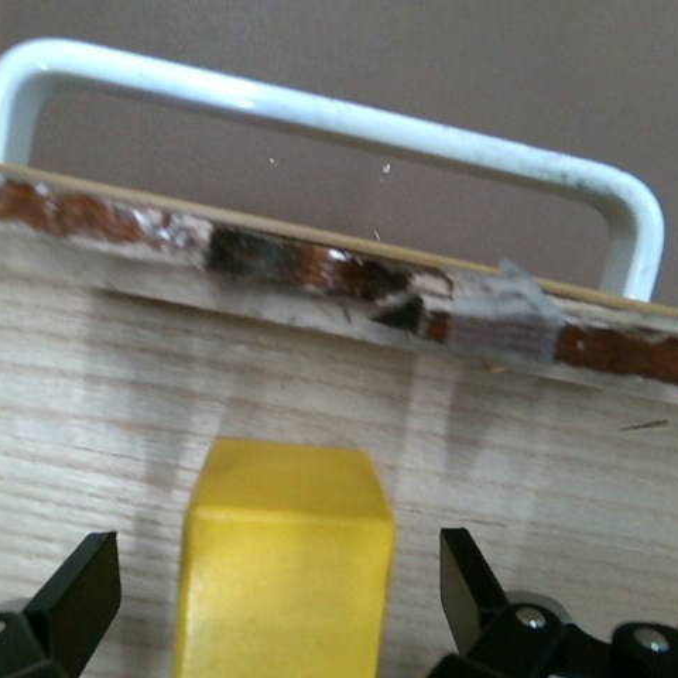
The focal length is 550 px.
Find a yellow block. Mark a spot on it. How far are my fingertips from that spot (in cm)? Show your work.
Where the fingertips would meet: pixel (279, 540), depth ~ 16.4 cm
Yellow block: pixel (288, 530), depth ~ 12.3 cm
Forward = object depth - fingertip depth = 12.3 - 16.4 = -4.1 cm
Right of the fingertips ~ 0.5 cm
Down from the fingertips ~ -1.7 cm
Distance = sqrt(forward**2 + right**2 + down**2) = sqrt((-4.1)**2 + 0.5**2 + (-1.7)**2) = 4.5 cm
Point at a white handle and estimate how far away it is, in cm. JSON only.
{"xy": [34, 69], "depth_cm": 12.0}
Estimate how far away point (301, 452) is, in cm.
16.3
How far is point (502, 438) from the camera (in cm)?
17.3
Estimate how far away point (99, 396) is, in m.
0.165
